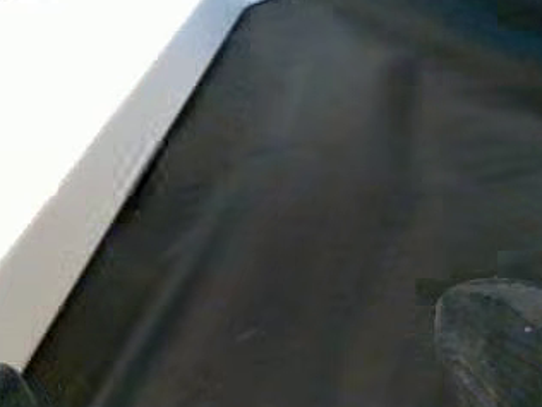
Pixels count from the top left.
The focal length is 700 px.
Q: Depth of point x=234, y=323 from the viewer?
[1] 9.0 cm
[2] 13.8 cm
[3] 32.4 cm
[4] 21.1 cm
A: 4
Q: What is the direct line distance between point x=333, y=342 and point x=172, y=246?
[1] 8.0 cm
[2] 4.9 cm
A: 1
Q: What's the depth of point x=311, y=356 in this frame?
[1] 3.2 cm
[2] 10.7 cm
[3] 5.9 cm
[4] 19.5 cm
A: 4
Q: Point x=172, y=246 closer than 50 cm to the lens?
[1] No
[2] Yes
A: 2
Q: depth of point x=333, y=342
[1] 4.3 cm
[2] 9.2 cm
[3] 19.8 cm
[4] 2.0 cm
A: 3
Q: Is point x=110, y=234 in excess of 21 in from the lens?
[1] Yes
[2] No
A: 2
